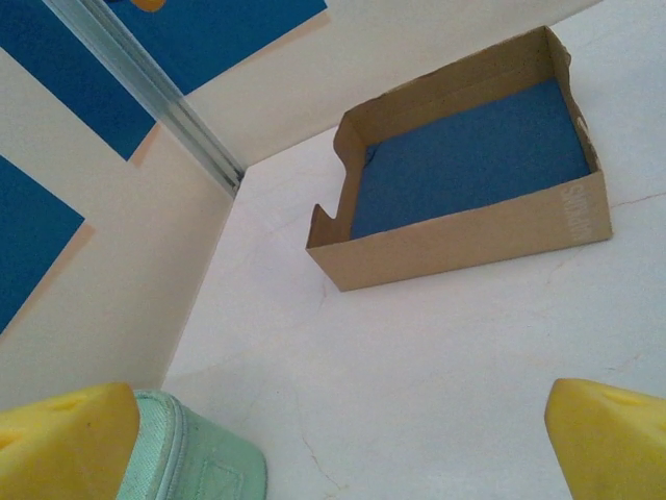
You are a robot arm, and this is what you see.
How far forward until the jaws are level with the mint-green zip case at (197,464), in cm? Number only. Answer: 8
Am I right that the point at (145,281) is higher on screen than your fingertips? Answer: yes
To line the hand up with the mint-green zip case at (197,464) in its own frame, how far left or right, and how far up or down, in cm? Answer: left: 8, then down: 14
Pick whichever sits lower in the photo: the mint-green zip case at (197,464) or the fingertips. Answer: the mint-green zip case at (197,464)
